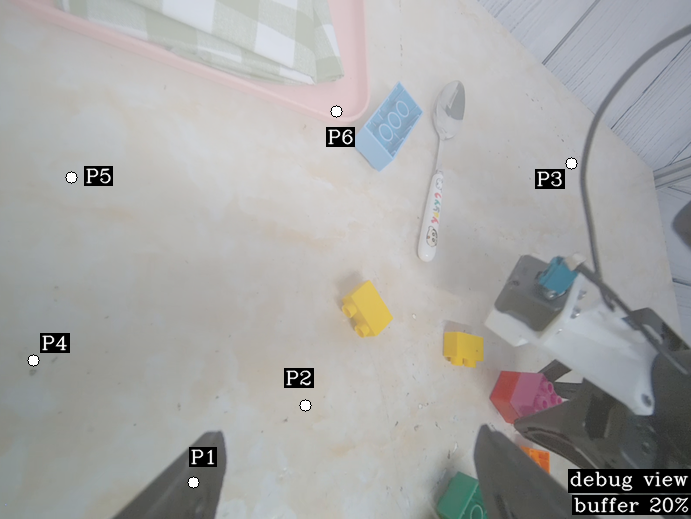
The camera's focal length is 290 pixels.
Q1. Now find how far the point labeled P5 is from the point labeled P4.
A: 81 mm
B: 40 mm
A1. A: 81 mm

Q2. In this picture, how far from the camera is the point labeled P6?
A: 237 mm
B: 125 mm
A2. A: 237 mm

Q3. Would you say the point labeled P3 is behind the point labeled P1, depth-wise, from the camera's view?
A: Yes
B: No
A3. A: Yes

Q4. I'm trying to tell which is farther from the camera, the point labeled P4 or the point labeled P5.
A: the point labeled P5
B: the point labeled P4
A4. A: the point labeled P5

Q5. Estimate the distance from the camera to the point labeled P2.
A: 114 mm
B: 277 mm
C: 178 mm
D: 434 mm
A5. C: 178 mm

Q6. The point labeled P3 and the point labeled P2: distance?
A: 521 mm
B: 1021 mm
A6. A: 521 mm

